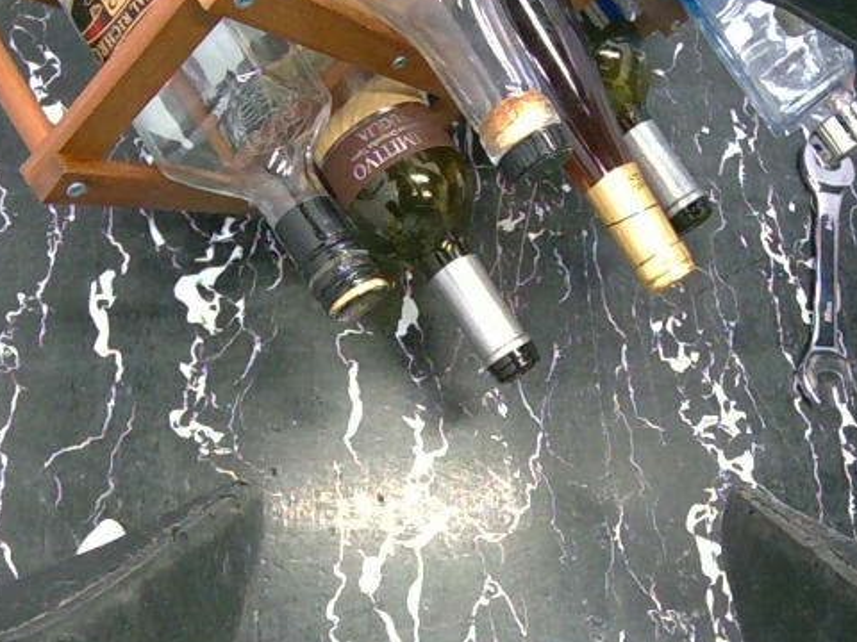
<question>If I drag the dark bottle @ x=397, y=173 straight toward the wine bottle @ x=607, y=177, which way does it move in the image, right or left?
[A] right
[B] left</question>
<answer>[A]</answer>
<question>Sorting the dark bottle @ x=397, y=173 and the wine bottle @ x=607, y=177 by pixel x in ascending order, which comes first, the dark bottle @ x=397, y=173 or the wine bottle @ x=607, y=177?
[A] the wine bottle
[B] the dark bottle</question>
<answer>[B]</answer>
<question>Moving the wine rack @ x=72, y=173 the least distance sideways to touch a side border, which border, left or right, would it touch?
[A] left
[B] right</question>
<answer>[A]</answer>
